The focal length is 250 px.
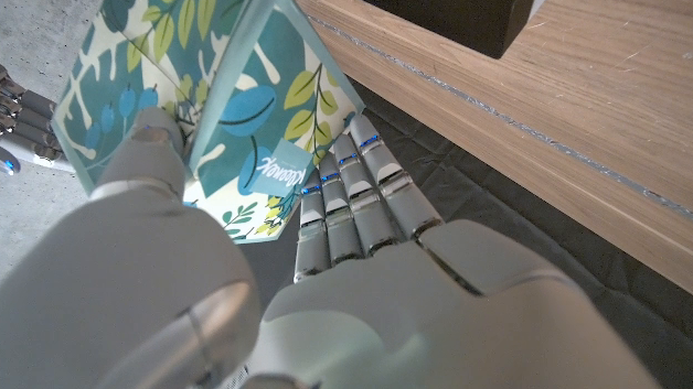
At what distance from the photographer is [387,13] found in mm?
368

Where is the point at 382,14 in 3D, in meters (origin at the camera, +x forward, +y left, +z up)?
(0.381, -0.053, 0.249)

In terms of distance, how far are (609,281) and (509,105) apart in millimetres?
424

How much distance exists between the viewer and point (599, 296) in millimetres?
497

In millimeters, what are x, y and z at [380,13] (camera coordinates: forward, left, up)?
(382, -50, 251)

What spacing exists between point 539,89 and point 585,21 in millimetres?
98

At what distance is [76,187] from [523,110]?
1.307 metres

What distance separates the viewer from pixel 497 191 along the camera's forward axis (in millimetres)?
605

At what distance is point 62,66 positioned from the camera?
65.9 centimetres

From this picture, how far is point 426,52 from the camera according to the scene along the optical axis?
15.10 inches

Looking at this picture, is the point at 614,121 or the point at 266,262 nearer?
the point at 614,121

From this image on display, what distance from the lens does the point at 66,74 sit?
67.2 centimetres

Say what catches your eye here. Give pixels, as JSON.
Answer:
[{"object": "box", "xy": [202, 90]}]

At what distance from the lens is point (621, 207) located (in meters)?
0.371

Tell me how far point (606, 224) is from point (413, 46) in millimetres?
441

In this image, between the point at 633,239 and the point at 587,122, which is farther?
the point at 633,239

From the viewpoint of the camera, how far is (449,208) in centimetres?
64.4

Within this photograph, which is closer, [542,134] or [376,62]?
[542,134]
